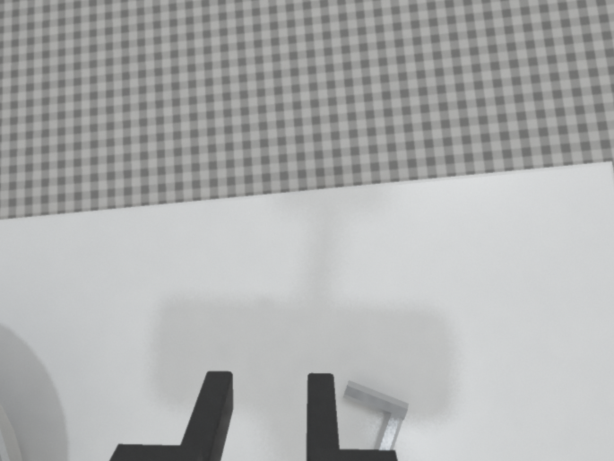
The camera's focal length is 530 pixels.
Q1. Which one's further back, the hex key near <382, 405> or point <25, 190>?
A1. point <25, 190>

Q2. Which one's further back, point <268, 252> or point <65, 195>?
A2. point <65, 195>

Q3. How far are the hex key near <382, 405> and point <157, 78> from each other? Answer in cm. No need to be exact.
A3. 114

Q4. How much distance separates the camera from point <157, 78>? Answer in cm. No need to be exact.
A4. 122

